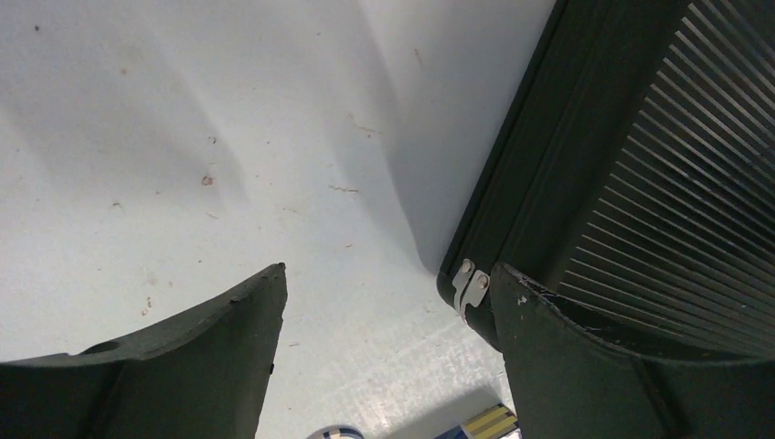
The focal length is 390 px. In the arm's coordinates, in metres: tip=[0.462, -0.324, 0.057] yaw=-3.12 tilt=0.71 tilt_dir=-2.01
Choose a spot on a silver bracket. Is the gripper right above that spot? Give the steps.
Silver bracket: pixel (471, 288)
Spot straight below the gripper: (356, 240)
Error right in the image: about 0.043 m
Error up in the image: about -0.018 m
Image right, in the arm's axes = (cos(yaw), sin(yaw)) = (cos(-3.12), sin(-3.12)) = (-1.000, -0.022)
Image up, in the arm's axes = (-sin(yaw), cos(yaw)) = (0.022, -1.000)
Move = error right * image right + error up * image up = 0.043 * (-1.000, -0.022) + (-0.018) * (0.022, -1.000) = (-0.043, 0.017) m
Goal = tip + move = (0.462, -0.324) + (-0.043, 0.017) = (0.419, -0.307) m
Length of the move = sqrt((-0.043)^2 + 0.017^2) = 0.046 m
Lined up (within 0.02 m)? 0.046 >= 0.02, so no
